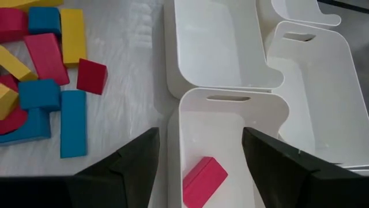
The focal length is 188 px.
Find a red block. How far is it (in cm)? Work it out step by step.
Location: (205, 179)
Edges: (189, 173), (213, 193)
Apparent span = sqrt((213 - 189)^2 + (193 - 173)^2) = 31 px
True span ≈ 3.7 cm
Depth = focal length * true span / apparent span = 188 * 3.7 / 31 = 22.4 cm
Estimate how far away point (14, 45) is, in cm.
22.4
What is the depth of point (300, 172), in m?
0.062
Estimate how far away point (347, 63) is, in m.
0.282
